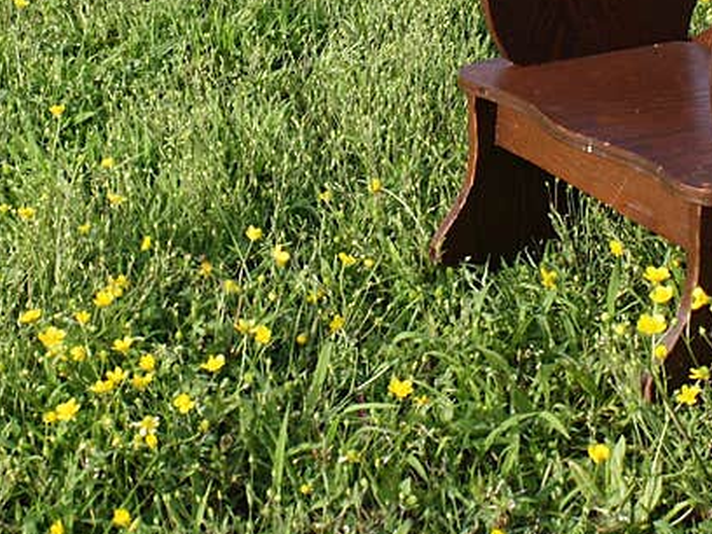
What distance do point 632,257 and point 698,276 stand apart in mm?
524

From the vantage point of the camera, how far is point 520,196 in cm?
331

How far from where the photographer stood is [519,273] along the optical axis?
3.21 meters

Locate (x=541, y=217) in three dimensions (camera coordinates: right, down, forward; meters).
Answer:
(0.44, -0.12, 3.39)

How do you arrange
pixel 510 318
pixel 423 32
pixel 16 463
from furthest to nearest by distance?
1. pixel 423 32
2. pixel 510 318
3. pixel 16 463

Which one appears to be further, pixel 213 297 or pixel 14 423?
pixel 213 297

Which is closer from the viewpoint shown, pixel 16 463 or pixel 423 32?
pixel 16 463

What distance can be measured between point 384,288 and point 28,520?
1.08 metres

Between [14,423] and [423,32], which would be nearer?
[14,423]

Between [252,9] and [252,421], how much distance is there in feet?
6.74

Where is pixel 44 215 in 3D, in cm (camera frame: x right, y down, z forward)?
(-71, -12, 321)

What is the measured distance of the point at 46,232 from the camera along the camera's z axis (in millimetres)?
3162

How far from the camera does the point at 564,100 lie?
298 cm

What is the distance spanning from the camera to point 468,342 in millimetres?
2958

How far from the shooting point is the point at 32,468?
264 cm

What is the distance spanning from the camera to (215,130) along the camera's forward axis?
3.73 m

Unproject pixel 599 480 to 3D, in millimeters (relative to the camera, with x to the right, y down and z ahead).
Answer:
(447, 392, 2617)

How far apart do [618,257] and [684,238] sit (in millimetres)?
501

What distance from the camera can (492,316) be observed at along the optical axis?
9.88 ft

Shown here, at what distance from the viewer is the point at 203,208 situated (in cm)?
341

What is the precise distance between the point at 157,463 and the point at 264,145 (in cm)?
124

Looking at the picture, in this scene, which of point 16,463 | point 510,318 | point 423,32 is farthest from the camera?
point 423,32

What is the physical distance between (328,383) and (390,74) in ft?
4.29
